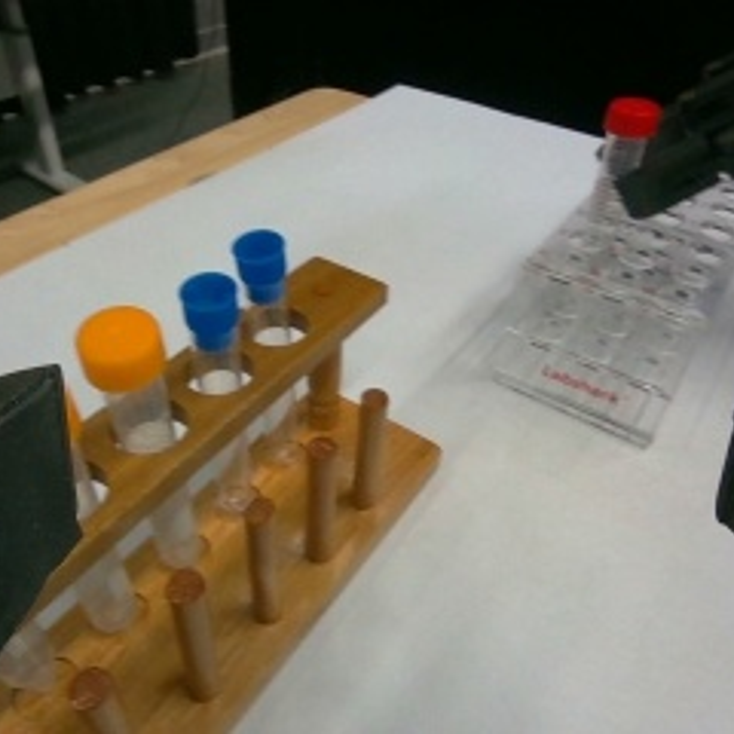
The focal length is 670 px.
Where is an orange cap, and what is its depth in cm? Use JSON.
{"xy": [120, 334], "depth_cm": 16.1}
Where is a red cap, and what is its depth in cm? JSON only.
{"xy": [631, 117], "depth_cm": 28.5}
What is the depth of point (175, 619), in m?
0.172
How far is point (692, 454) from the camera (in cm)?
30.4
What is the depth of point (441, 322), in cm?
37.7
